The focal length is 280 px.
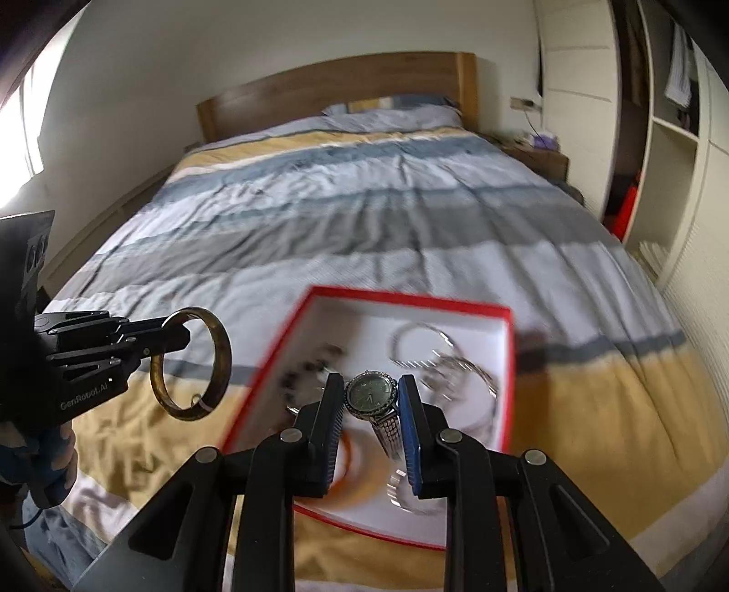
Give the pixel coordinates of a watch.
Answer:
(370, 396)

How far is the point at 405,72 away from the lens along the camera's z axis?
120.7 centimetres

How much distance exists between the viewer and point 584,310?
249mm

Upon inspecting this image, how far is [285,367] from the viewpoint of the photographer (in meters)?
0.255

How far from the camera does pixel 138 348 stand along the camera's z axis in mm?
125

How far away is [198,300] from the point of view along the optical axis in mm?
372

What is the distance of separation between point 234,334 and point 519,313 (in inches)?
12.69

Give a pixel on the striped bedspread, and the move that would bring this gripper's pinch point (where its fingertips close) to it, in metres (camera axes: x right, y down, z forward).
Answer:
(364, 218), offset (-0.012, -0.194, 0.339)

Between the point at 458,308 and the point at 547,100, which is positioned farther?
the point at 547,100

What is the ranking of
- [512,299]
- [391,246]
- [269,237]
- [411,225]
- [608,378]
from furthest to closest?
[269,237] → [411,225] → [391,246] → [512,299] → [608,378]

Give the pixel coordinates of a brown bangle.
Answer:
[193, 364]

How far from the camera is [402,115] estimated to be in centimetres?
119.0

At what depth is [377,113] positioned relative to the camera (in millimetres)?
1225

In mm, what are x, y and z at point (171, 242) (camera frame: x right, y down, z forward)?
(-498, -171, 559)

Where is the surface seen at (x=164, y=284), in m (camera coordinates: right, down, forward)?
(-0.384, -0.047, 0.418)

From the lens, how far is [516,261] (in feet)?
1.069

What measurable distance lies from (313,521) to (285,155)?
126.6 cm

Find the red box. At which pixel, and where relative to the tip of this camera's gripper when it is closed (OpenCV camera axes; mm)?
(508, 378), offset (105, 16, 65)

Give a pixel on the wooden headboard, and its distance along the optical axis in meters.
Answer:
(337, 86), 1.287 meters

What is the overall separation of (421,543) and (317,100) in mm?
1912

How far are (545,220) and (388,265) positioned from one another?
0.297 meters

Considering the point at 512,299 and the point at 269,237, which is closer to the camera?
the point at 512,299
